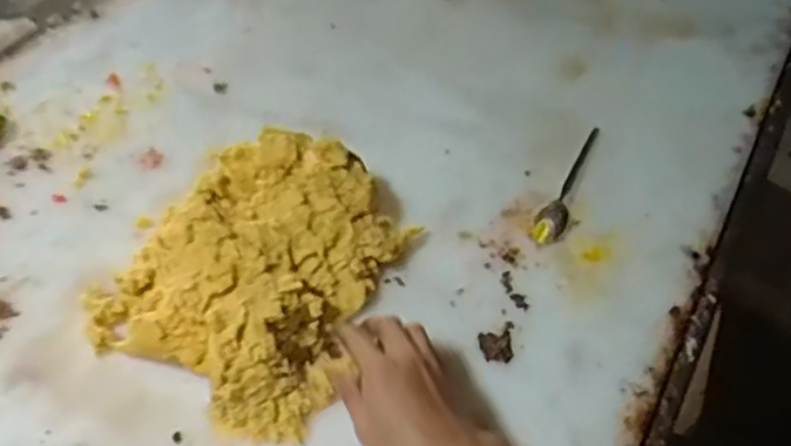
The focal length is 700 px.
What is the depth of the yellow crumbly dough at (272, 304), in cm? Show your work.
Opposite edges: (371, 175), (214, 424)
True size across the view ≈ 23.3 cm
Apparent size = √((371 - 214)² + (424 - 175)²) = 294 px
Depth = focal length · true size / apparent size = 700 · 23.3 / 294 = 55.5 cm
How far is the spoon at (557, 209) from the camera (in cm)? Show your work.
Opposite edges: (598, 130), (530, 235)
True size across the view ≈ 12.1 cm
Apparent size = √((598 - 530)² + (235 - 130)²) = 125 px
Depth = focal length · true size / apparent size = 700 · 12.1 / 125 = 67.8 cm
